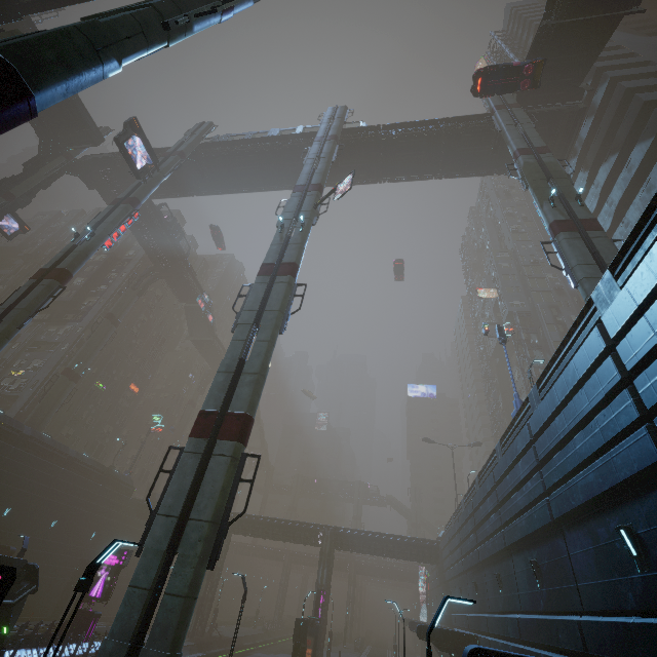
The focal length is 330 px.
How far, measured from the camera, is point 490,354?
58.3 meters

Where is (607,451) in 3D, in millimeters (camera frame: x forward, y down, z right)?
(8422, 3145, 7145)

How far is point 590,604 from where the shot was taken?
30.0 feet

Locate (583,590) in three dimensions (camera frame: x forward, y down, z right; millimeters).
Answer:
(9492, 7579, 7371)

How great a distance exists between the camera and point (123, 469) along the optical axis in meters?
59.8

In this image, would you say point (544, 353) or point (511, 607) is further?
point (544, 353)

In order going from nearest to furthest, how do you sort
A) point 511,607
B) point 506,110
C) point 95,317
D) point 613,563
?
point 613,563
point 511,607
point 506,110
point 95,317

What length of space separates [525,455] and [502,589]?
8.51 metres

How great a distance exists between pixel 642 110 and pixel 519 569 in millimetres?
31042

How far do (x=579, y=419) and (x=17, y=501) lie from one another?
144 ft

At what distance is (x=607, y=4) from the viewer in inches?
862

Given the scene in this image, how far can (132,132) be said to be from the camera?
26812mm

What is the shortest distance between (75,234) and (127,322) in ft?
120

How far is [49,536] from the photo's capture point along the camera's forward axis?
3347 cm

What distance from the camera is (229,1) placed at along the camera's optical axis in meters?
9.30

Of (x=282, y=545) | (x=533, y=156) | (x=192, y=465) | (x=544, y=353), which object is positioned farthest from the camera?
(x=282, y=545)

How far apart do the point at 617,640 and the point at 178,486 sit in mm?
12472

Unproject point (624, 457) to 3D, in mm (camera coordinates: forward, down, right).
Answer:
(7590, 2977, 6843)

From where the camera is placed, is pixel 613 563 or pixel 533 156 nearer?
pixel 613 563

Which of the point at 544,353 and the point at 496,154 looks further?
the point at 544,353

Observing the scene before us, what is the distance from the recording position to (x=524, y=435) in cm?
1348

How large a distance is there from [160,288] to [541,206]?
6206 cm

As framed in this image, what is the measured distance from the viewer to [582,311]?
404 inches
